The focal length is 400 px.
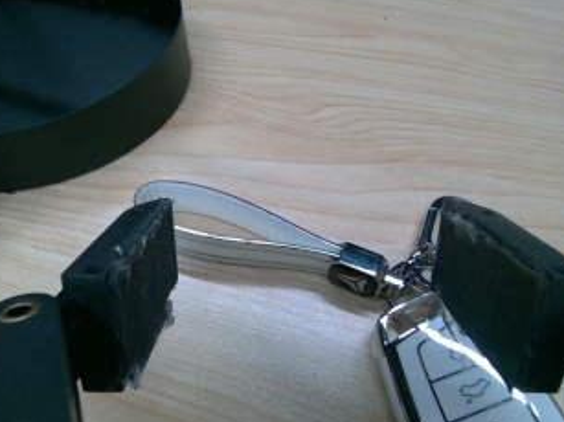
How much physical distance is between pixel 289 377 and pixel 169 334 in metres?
0.04

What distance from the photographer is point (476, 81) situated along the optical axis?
8.32 inches

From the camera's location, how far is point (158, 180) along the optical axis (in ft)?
0.54

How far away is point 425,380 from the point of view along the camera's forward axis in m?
0.11

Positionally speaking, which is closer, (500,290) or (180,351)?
(500,290)

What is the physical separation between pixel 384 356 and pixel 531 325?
2.13 inches

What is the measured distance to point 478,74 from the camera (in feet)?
0.71

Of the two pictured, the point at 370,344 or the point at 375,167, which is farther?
the point at 375,167

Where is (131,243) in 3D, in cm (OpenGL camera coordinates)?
(-2.9, -0.6, -7.6)

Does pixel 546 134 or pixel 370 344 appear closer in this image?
pixel 370 344

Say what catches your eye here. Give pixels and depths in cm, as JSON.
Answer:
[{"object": "white key fob", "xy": [456, 377], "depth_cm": 10.8}, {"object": "worktop", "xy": [399, 101], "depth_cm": 20.0}]

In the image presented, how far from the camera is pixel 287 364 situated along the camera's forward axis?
0.12 m

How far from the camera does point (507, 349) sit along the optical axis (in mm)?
74

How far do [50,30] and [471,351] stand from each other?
0.26m

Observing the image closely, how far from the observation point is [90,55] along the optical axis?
8.45 inches

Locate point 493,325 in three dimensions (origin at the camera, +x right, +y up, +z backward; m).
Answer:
(0.041, -0.022, -0.078)

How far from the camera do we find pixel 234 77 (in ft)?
0.69

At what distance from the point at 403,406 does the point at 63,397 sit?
90 millimetres
